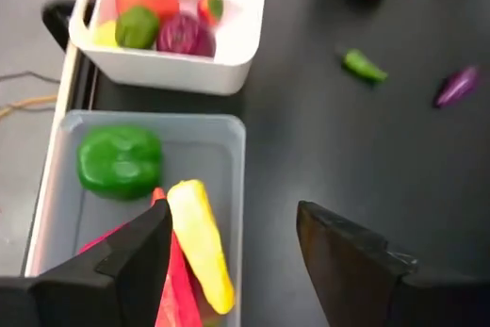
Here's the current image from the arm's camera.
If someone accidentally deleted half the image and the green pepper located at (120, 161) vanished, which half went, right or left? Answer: left
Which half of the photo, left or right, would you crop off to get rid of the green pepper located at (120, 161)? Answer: left
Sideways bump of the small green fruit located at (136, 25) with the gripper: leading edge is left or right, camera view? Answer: left
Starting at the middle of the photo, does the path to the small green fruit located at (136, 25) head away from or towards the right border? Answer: away from
